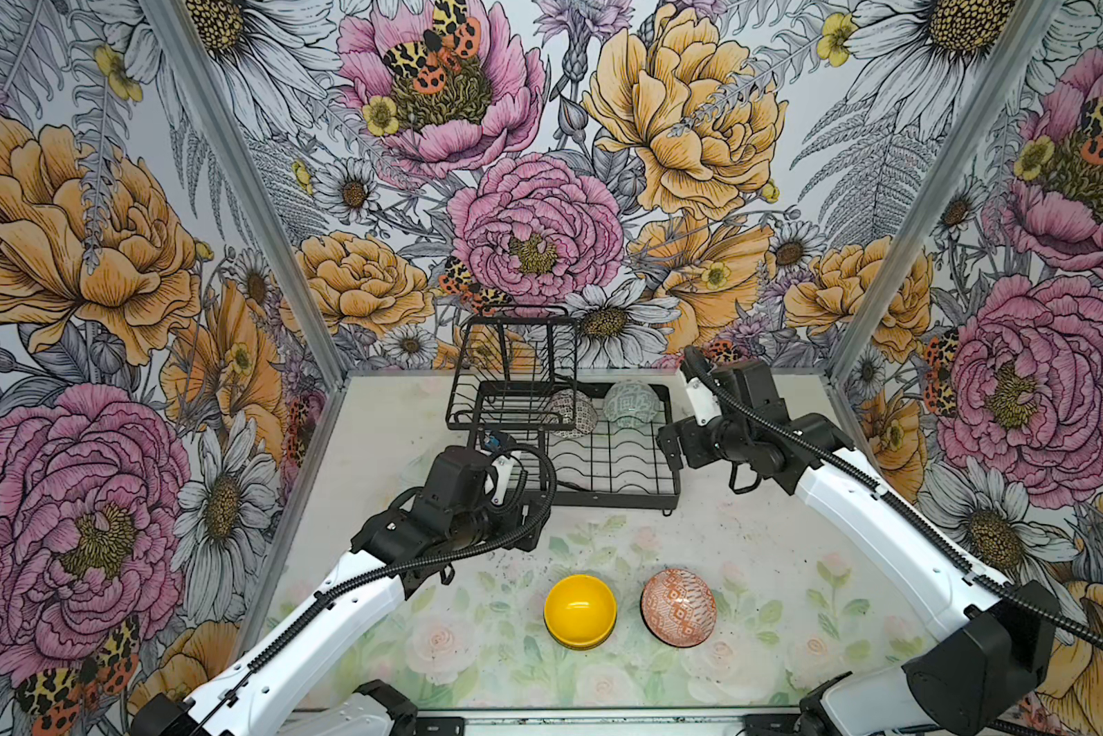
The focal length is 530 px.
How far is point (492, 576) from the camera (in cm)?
92.2
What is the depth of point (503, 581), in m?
0.917
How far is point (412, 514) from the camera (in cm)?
59.3
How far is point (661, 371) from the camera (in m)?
1.294
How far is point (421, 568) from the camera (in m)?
0.534
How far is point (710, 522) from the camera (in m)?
0.993
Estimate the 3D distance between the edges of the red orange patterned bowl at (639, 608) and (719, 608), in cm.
12.4
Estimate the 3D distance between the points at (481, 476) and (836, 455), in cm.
37.6
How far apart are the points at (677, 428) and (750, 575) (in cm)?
36.9
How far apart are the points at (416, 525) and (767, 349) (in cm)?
97.6
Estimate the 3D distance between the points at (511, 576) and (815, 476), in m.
0.576
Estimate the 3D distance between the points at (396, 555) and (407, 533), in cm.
2.6
